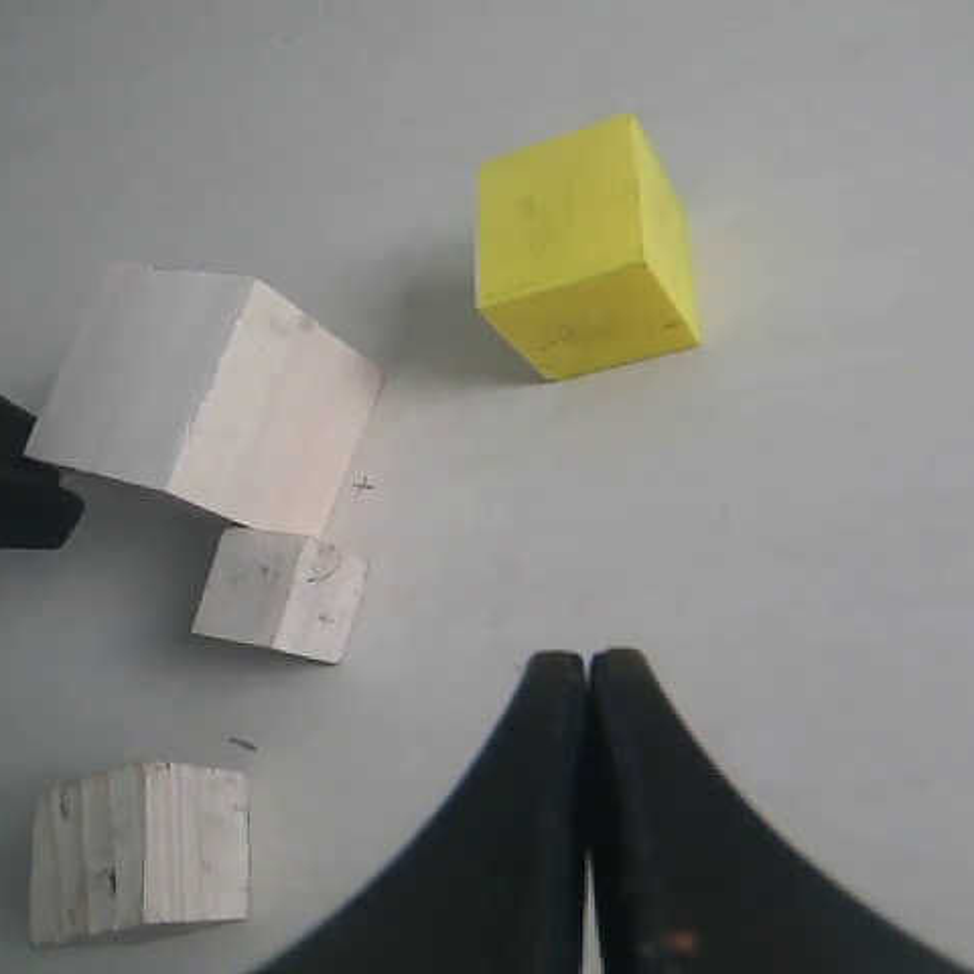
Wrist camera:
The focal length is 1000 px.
**Question:** Sliding a ruler held flat across the picture from its bottom edge upward, which of the small cube at pixel column 138, row 843 or the yellow cube at pixel column 585, row 283 does the ruler reach first?
**Answer:** the small cube

**Question:** If this photo were rotated 90 degrees clockwise, would the yellow cube at pixel column 585, row 283 end up below or above the large cube at pixel column 201, row 394?
**Answer:** below

**Question:** If a left-to-right scan line sweeps across the photo, does it pass the gripper after or before the large cube at pixel column 201, row 394?
**Answer:** after

**Question:** Suppose wrapping paper unrolled sideways across the frame reached the yellow cube at pixel column 585, row 283 first and the small cube at pixel column 138, row 843 second. Which edge, left or right, did it start at?
**Answer:** right

**Question:** If the image centre were the origin and the x-axis pointed left, would the small cube at pixel column 138, row 843's x value be negative or positive?
**Answer:** positive

**Question:** Counting pixel rows from the top of the image, which of the yellow cube at pixel column 585, row 283 or the small cube at pixel column 138, row 843 has the lower row index?
**Answer:** the yellow cube

